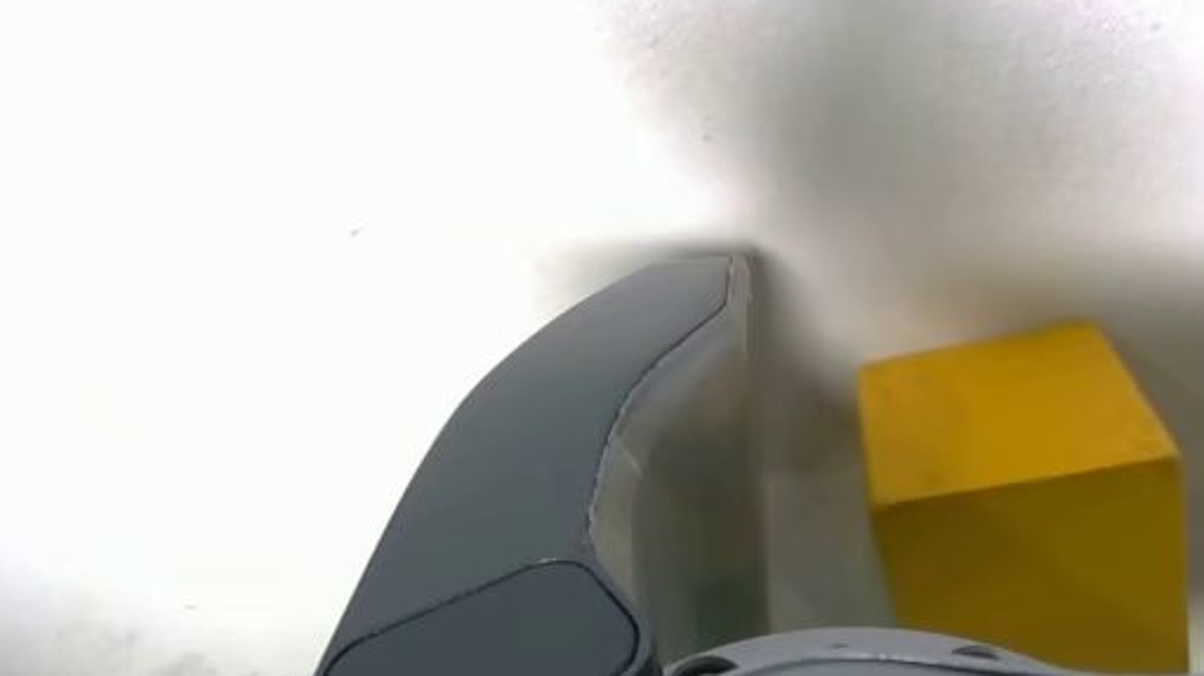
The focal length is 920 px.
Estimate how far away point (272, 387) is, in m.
0.17
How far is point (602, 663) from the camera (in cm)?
6.7
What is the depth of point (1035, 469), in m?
0.12
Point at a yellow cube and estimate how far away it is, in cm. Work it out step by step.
Pixel: (1026, 495)
Edge pixels: (873, 519), (1183, 492)
Apparent span = sqrt((1183 - 873)^2 + (519 - 492)^2) = 311 px
Real span ≈ 3.9 cm
Depth = focal length * real span / apparent span = 920 * 3.9 / 311 = 11.5 cm
